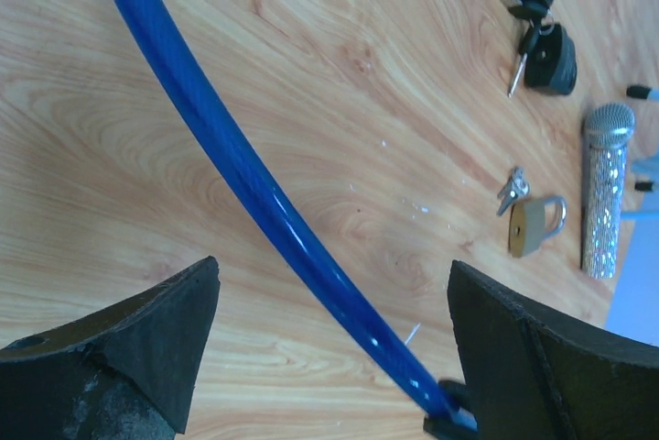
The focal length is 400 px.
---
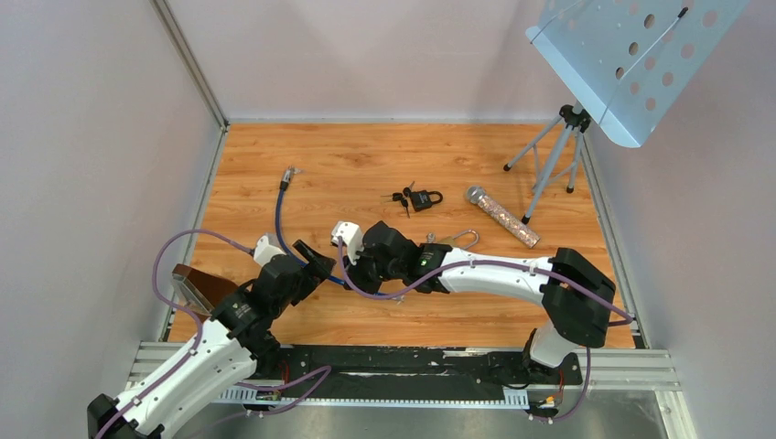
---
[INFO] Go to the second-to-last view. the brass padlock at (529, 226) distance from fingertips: 32 centimetres
